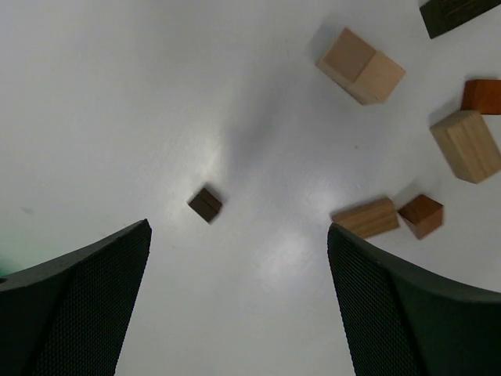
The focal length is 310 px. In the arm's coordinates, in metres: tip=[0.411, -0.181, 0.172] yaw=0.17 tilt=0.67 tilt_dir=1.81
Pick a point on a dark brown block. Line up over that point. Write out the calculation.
Dark brown block: at (421, 215)
Spot straight below the gripper: (254, 173)
Gap right in the picture ≈ 0.153 m
Gap up in the picture ≈ -0.030 m
Picture right, in the arm's axes = (cos(yaw), sin(yaw)) = (cos(0.17), sin(0.17)) = (0.986, 0.169)
Picture up, in the arm's axes = (-sin(yaw), cos(yaw)) = (-0.169, 0.986)
Move = gap right × picture right + gap up × picture up = 0.153 × (0.986, 0.169) + (-0.030) × (-0.169, 0.986) = (0.156, -0.004) m
Goal = tip + move = (0.411, -0.181) + (0.156, -0.004) = (0.567, -0.185) m
Distance to move = √(0.156² + (-0.004)²) = 0.156 m
Lined up to begin with (within 0.02 m)? 0.156 ≥ 0.02, so no
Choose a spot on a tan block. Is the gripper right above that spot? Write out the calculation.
Tan block: at (361, 70)
Spot straight below the gripper: (254, 173)
Gap right in the picture ≈ 0.085 m
Gap up in the picture ≈ 0.090 m
Picture right, in the arm's axes = (cos(yaw), sin(yaw)) = (cos(0.17), sin(0.17)) = (0.986, 0.169)
Picture up, in the arm's axes = (-sin(yaw), cos(yaw)) = (-0.169, 0.986)
Move = gap right × picture right + gap up × picture up = 0.085 × (0.986, 0.169) + 0.090 × (-0.169, 0.986) = (0.069, 0.103) m
Goal = tip + move = (0.411, -0.181) + (0.069, 0.103) = (0.480, -0.078) m
Distance to move = √(0.069² + 0.103²) = 0.124 m
Lined up (within 0.02 m)? 0.124 ≥ 0.02, so no
